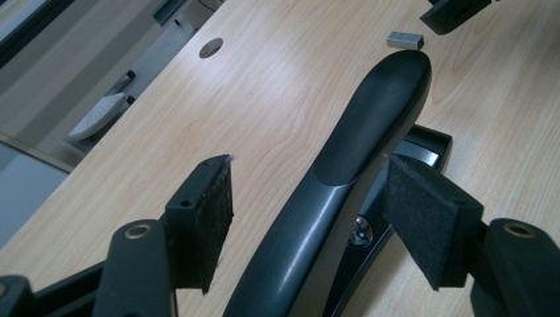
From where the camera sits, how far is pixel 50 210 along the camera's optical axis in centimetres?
44.5

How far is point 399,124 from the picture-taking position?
151 millimetres

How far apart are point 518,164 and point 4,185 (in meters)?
1.567

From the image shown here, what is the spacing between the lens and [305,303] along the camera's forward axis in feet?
0.474

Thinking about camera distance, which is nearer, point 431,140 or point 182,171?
point 431,140

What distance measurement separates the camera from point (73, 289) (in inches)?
2.40

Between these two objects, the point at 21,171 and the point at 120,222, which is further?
the point at 21,171

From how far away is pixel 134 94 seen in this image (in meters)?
1.864

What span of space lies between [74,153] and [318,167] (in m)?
1.850

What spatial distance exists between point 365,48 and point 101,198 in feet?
1.323

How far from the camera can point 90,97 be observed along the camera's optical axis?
1.334 metres

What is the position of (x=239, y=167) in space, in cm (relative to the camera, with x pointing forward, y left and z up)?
(31.9, 4.5, -1.0)

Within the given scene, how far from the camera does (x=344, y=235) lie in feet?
0.513

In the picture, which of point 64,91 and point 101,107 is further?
point 101,107

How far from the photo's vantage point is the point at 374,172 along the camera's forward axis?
0.155 m

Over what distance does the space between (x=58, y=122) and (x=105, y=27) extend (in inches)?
18.76

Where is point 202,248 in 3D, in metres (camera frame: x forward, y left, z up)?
(0.075, 0.020, -0.024)

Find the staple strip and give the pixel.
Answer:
[404,40]
